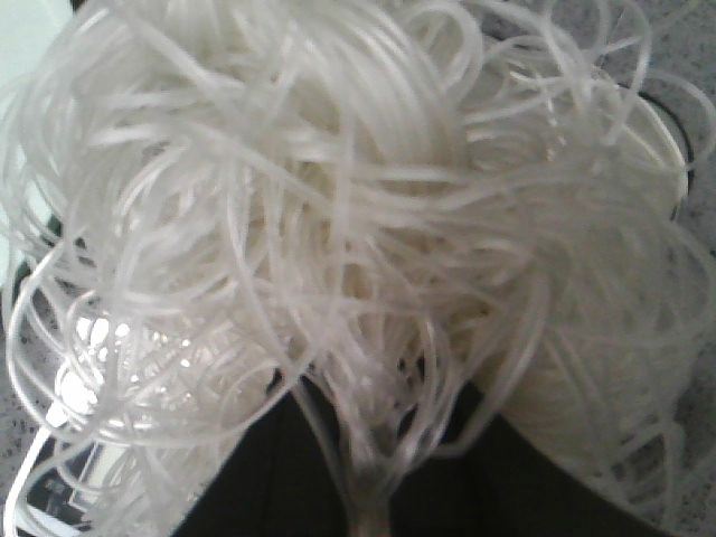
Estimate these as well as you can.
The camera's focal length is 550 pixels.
camera-to-surface at <120, 41> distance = 0.12 metres.
the surface at <378, 281> camera distance = 0.10 metres.
additional distance the surface at <704, 303> beyond the surface at <159, 397> = 0.05 metres.
camera range to the surface at <251, 282> = 0.10 metres.
